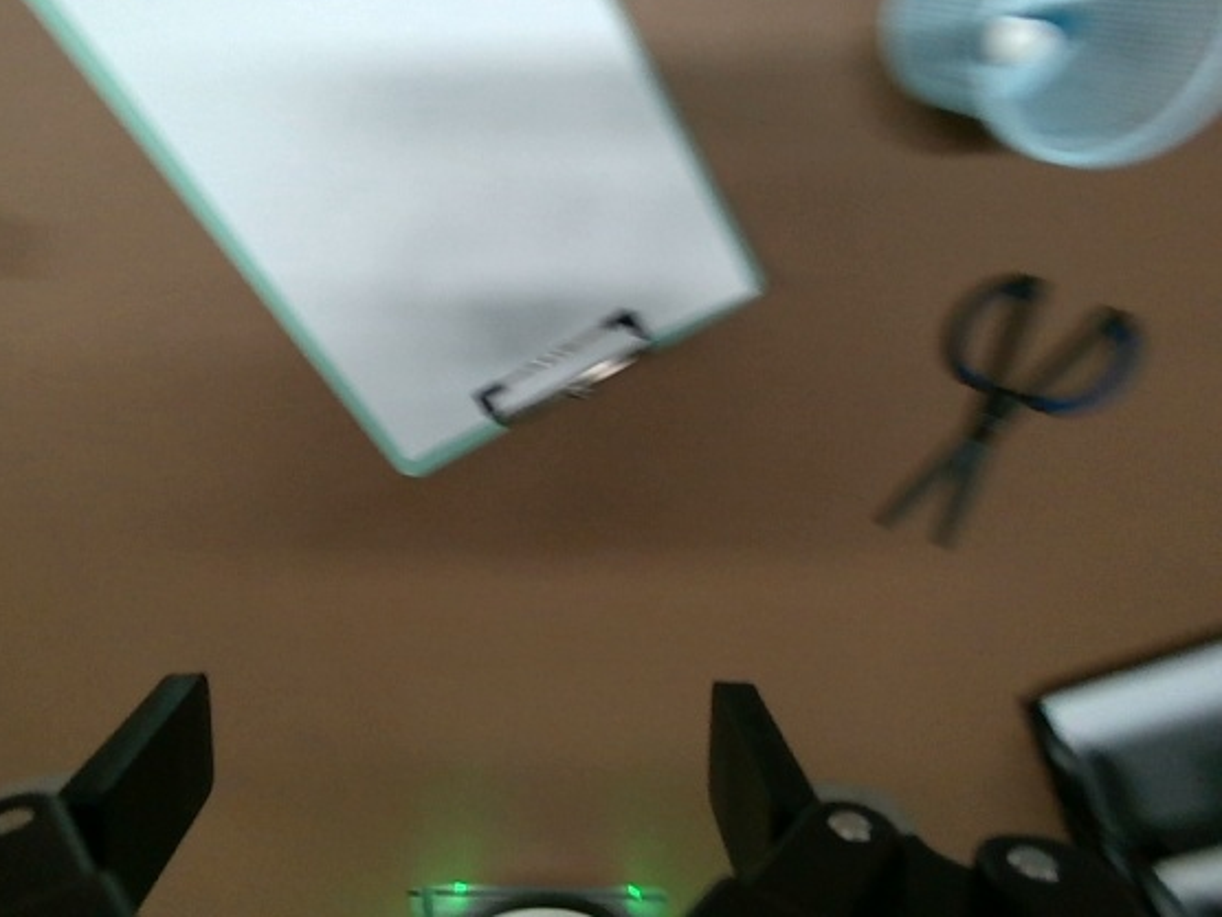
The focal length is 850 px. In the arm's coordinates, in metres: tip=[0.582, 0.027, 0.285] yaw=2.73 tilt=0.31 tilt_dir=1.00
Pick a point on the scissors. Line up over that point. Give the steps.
Scissors: at (1012, 392)
Where the gripper would land: (523, 272)
Error right in the picture ≈ 0.261 m
Error up in the picture ≈ -0.068 m
Picture right, in the arm's axes = (cos(yaw), sin(yaw)) = (cos(2.73), sin(2.73)) = (-0.916, 0.400)
Picture up, in the arm's axes = (-sin(yaw), cos(yaw)) = (-0.400, -0.916)
Move = error right × picture right + error up × picture up = 0.261 × (-0.916, 0.400) + (-0.068) × (-0.400, -0.916) = (-0.212, 0.167) m
Target = tip + move = (0.582, 0.027) + (-0.212, 0.167) = (0.370, 0.194) m
Distance to move = √((-0.212)² + 0.167²) = 0.270 m
Lined up before moving (within 0.02 m)? 0.270 ≥ 0.02, so no
